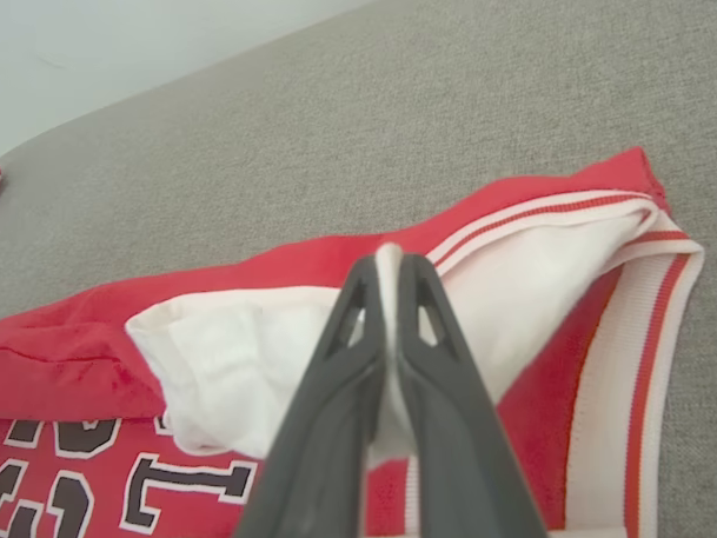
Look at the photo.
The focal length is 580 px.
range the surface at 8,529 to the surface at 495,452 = 9.9in.
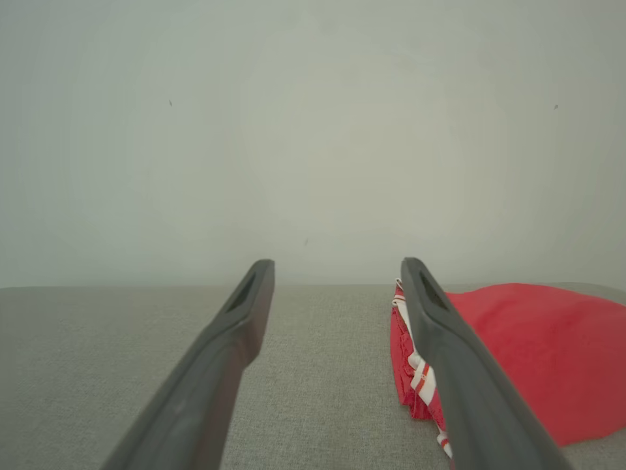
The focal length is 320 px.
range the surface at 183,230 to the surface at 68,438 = 14.7in.
